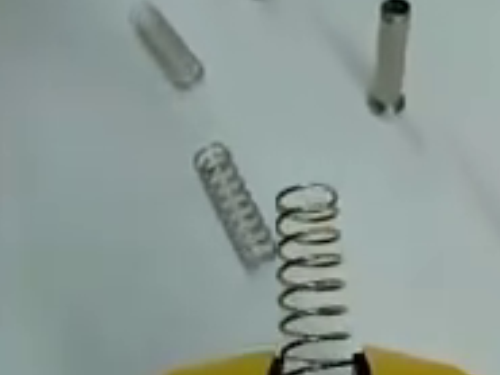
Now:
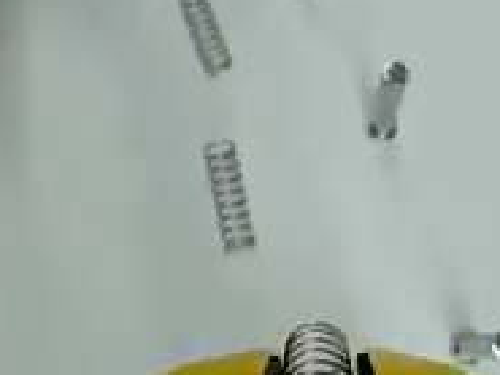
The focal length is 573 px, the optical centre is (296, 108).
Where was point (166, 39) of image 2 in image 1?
[127, 62]
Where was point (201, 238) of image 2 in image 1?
[205, 250]
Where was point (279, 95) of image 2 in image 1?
[265, 91]
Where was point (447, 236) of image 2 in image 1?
[492, 191]
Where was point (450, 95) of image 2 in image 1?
[446, 57]
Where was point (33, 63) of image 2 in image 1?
out of view
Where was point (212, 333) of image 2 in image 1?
hidden
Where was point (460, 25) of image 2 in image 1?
out of view
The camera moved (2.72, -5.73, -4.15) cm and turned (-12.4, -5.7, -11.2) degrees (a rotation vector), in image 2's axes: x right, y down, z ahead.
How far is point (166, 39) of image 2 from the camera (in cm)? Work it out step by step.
Match in image 1: (127, 62)
Lens distortion: too large to triangulate
Depth by eye ~ 31.5 cm
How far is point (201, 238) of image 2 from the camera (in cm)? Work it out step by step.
Match in image 1: (205, 250)
Lens distortion: too large to triangulate
Depth by eye ~ 26.4 cm
